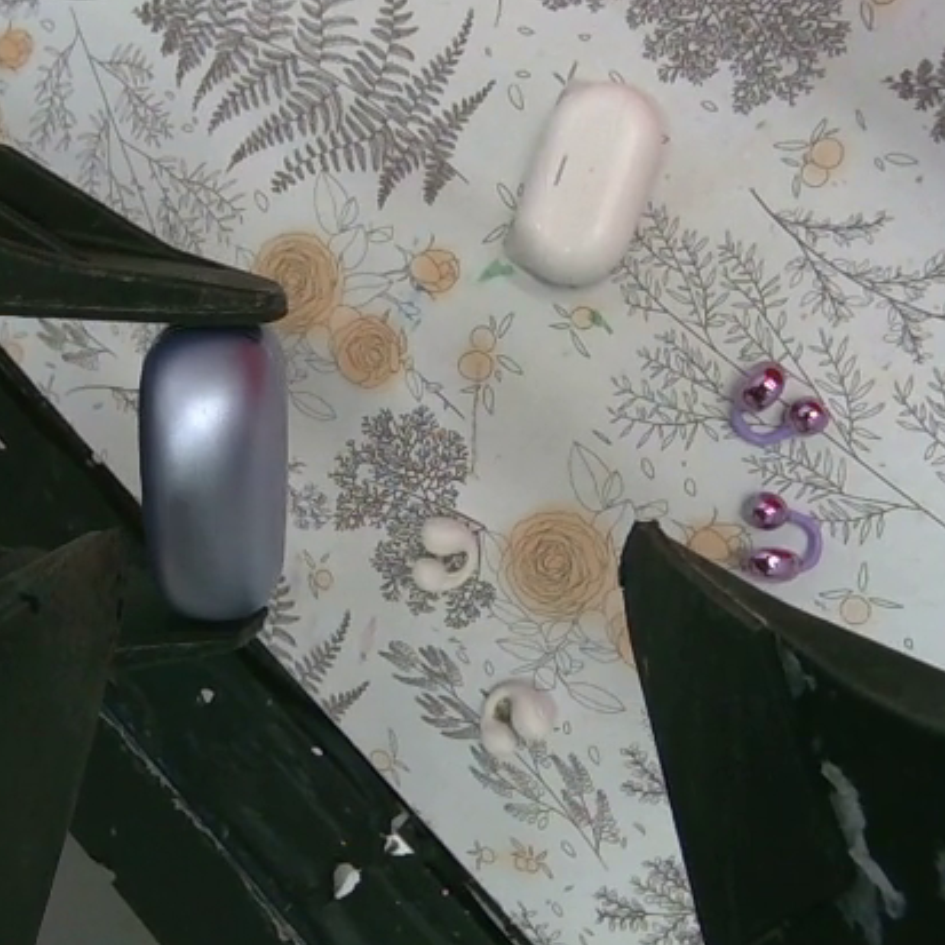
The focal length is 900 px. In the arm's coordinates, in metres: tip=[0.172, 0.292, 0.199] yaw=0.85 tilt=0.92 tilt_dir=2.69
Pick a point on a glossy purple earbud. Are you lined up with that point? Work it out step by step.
Glossy purple earbud: at (774, 564)
Where the gripper would land if it went straight down: (549, 491)
Error right in the image: about 0.074 m
Error up in the image: about -0.021 m
Image right, in the arm's axes = (cos(yaw), sin(yaw)) = (cos(0.85), sin(0.85)) = (0.660, 0.751)
Image up, in the arm's axes = (-sin(yaw), cos(yaw)) = (-0.751, 0.660)
Move = error right * image right + error up * image up = 0.074 * (0.660, 0.751) + (-0.021) * (-0.751, 0.660) = (0.065, 0.042) m
Target = tip + move = (0.172, 0.292) + (0.065, 0.042) = (0.237, 0.334) m
Distance to move = sqrt(0.065^2 + 0.042^2) = 0.077 m
Lined up (within 0.02 m)? 0.077 >= 0.02, so no
